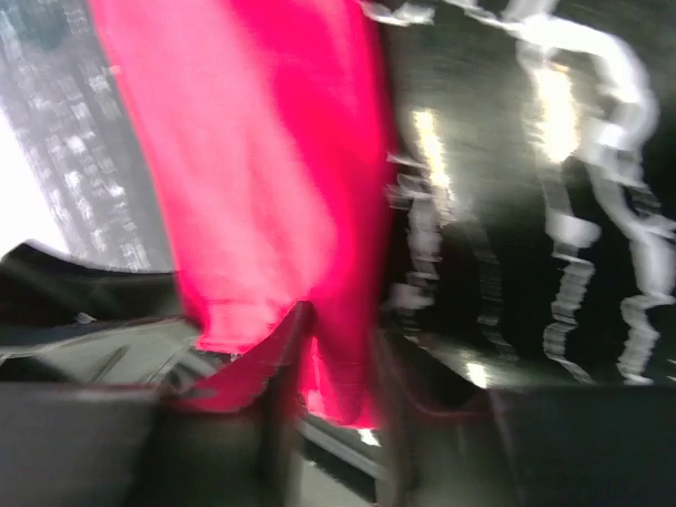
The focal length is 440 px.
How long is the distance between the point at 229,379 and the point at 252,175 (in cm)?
8.7

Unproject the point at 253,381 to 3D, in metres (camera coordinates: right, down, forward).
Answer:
(-0.016, 0.024, 0.082)

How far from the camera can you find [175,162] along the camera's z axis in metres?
0.184

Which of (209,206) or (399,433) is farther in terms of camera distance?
(209,206)

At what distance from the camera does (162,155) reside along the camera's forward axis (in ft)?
0.618

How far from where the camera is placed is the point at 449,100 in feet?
0.331

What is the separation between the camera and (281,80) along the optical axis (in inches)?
5.00

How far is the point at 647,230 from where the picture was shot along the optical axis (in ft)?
0.263

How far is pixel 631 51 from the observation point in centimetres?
7.2

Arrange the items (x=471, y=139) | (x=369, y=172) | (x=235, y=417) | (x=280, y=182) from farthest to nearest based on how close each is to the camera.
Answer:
(x=280, y=182)
(x=369, y=172)
(x=471, y=139)
(x=235, y=417)

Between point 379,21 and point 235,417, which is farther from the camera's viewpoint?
point 379,21

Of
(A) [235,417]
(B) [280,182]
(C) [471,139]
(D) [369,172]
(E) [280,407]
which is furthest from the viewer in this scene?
(B) [280,182]

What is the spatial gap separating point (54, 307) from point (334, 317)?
0.194 m

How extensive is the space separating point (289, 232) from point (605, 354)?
0.097m

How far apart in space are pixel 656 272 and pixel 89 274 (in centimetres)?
26.6

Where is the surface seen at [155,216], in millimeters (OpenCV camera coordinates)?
(-122, -25, 291)

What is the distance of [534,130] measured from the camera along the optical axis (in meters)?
0.089

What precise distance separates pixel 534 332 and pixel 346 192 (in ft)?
0.205

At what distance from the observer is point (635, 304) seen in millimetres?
87

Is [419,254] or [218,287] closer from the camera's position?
[419,254]

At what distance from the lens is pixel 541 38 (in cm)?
8.1

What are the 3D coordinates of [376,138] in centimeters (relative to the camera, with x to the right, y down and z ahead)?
(1.0, -3.1, 11.7)

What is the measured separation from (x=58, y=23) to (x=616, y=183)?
1.141 ft
